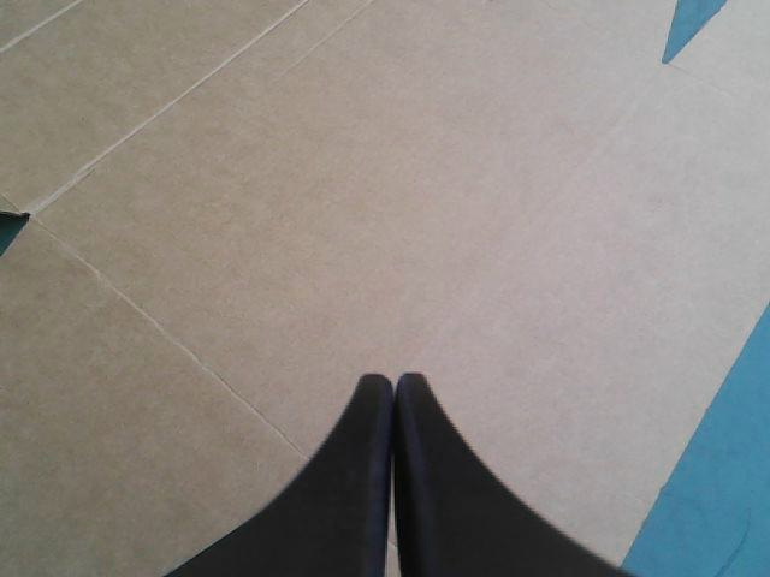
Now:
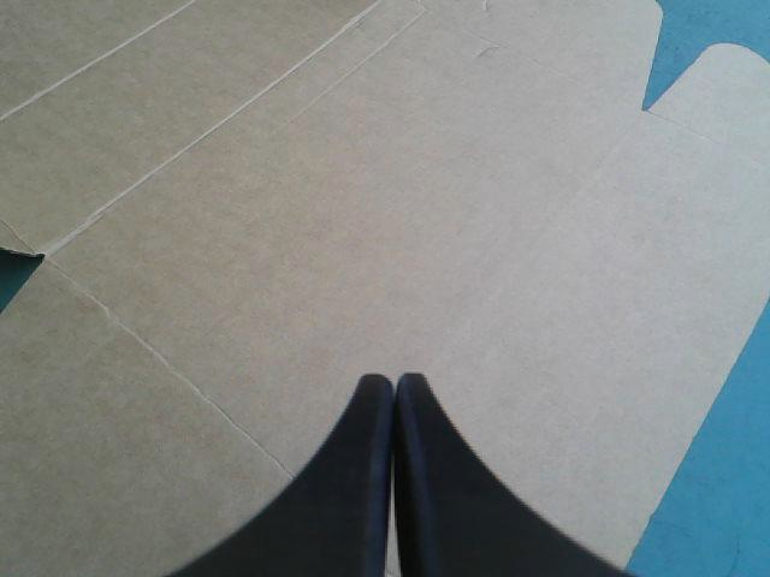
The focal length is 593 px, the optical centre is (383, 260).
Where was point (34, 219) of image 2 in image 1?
[17, 175]
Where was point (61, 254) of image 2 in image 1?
[48, 213]
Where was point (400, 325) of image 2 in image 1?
[405, 291]
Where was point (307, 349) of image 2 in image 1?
[309, 315]
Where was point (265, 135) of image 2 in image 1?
[261, 85]
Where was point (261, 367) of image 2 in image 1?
[261, 334]
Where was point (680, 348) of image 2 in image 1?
[695, 316]
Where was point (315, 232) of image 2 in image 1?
[316, 192]
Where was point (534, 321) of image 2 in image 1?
[545, 288]
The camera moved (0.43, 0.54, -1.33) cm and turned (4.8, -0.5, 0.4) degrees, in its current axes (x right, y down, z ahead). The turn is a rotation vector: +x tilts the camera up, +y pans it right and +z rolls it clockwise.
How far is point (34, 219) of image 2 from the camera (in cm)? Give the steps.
In image 1: (17, 175)
Lens distortion: small
Corrected for the turn = (17, 175) rotated by (-4.8, 0.5, -0.4) degrees = (27, 228)
Shift in y = 228 - 219 = 9 px, too small to triangulate
Estimated depth: about 29.4 cm
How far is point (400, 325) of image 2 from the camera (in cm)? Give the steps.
In image 1: (405, 291)
Lens distortion: small
Corrected for the turn = (405, 291) rotated by (-4.8, 0.5, -0.4) degrees = (411, 341)
Shift in y = 341 - 325 = 16 px
Pixels from centre = 341 - 260 = 81 px
Depth = (focal length * move down - pixels from centre * move ahead) / shift = (593 * 0.54 - 81 * (-1.33)) / 16 = (320.22 - (-107.73)) / 16 = 427.95 / 16 = 26.7 cm
